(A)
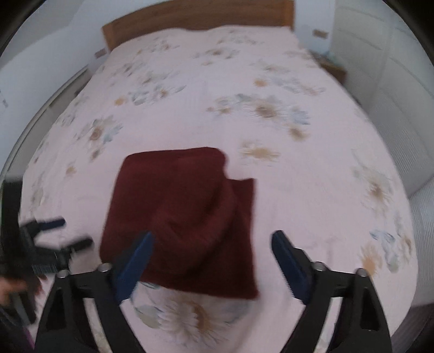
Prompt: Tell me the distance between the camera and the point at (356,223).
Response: approximately 0.248 m

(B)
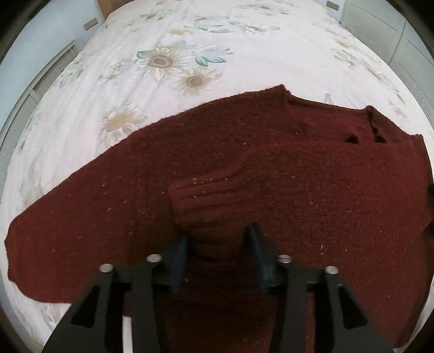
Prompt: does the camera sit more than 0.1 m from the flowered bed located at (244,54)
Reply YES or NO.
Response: YES

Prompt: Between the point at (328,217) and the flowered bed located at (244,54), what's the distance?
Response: approximately 0.275 m

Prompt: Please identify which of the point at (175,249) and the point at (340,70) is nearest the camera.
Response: the point at (175,249)

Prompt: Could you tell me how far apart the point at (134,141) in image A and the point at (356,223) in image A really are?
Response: approximately 0.567 m

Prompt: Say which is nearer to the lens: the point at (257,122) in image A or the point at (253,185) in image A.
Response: the point at (253,185) in image A

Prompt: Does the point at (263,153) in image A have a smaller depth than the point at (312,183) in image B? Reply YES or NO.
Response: NO

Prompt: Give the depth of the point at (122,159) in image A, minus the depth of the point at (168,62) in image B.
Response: 0.150 m

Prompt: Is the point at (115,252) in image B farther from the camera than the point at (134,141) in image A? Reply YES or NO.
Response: NO

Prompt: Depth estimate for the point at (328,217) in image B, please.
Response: approximately 0.122 m

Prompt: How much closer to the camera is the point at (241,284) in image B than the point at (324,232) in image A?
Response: 0.147 m

